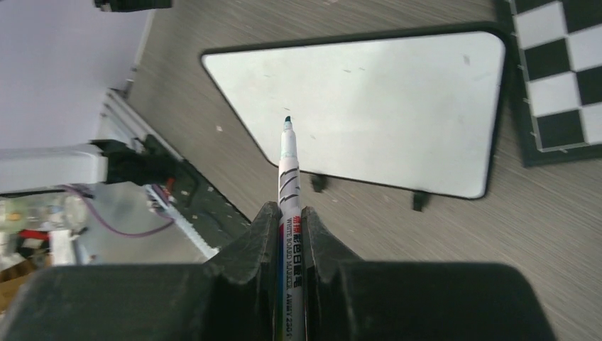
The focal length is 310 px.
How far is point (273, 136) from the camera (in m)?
0.41
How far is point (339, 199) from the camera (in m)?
0.45
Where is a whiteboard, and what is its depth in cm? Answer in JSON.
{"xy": [387, 101], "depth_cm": 27.5}
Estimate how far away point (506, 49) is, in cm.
19.7
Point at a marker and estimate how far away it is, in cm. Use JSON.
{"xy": [289, 308], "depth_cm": 9.9}
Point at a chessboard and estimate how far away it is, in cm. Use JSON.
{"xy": [554, 28], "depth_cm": 29.8}
